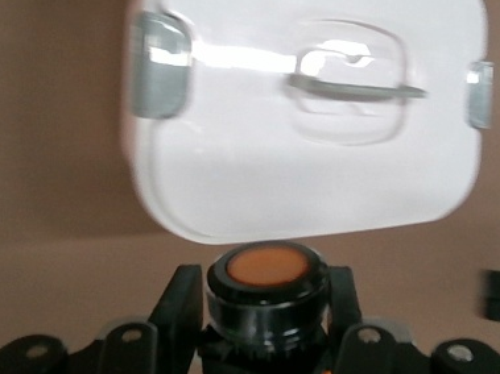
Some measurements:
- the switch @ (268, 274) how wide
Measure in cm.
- I'd say 3.2 centimetres.
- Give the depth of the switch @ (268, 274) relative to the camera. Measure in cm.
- Roughly 13.7 centimetres from the viewpoint.
